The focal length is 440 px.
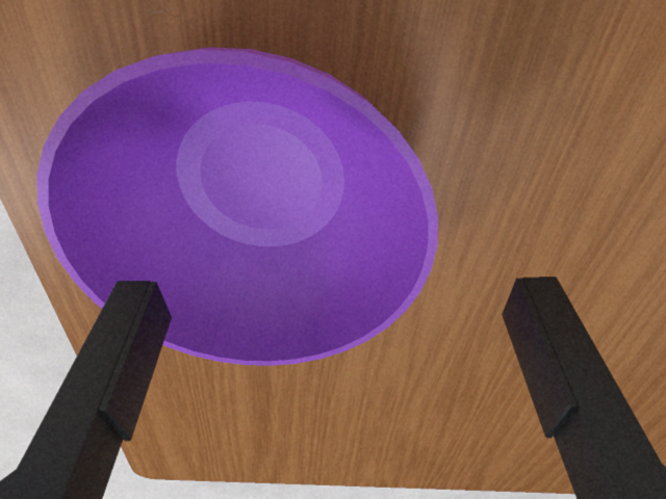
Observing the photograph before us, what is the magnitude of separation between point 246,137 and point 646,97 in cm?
14.5

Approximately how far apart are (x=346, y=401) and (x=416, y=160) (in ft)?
0.680

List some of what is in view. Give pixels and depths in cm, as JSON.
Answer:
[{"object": "bowl", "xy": [240, 204], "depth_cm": 18.1}]

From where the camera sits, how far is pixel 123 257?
0.165 meters

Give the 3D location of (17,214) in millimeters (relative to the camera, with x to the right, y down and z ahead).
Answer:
(-137, -15, 190)

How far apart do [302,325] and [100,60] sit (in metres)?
0.122

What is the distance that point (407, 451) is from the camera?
33.1 centimetres

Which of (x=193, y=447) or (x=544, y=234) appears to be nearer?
(x=544, y=234)

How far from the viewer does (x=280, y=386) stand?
27.4cm

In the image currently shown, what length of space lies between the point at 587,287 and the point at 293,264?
0.146 meters

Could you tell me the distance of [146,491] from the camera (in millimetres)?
380

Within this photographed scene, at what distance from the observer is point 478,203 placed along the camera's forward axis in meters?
0.186

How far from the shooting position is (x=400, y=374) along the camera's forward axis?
266 mm

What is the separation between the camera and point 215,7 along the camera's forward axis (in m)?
0.138

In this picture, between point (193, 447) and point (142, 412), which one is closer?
point (142, 412)

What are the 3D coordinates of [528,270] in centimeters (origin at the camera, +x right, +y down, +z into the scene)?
(9.4, 1.0, 21.1)

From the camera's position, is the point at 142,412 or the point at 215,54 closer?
the point at 215,54

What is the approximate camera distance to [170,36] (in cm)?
14.4
